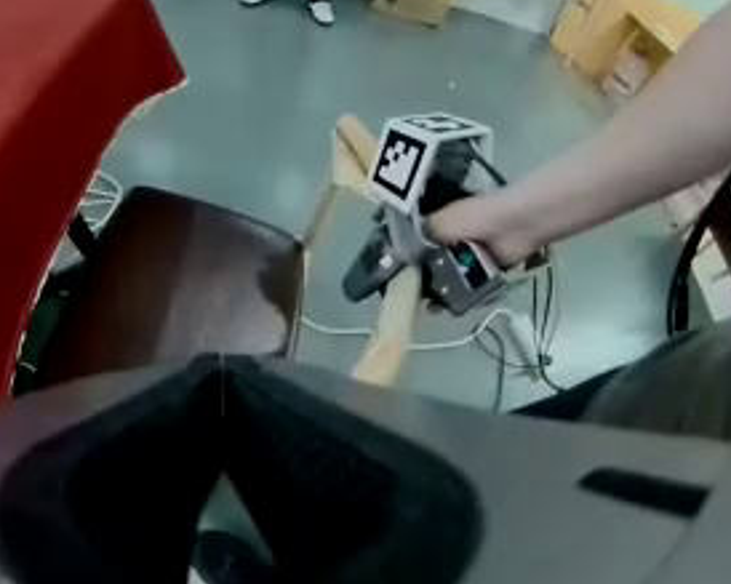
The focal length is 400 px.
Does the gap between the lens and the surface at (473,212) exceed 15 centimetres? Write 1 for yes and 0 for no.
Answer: 1
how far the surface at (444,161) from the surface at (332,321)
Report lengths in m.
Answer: 0.841 metres
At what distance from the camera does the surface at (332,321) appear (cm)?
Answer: 113.8 centimetres
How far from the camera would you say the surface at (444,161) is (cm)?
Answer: 33.3 centimetres
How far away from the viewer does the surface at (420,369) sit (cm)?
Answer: 118.7 centimetres
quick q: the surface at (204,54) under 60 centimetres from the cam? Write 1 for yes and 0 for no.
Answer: 0
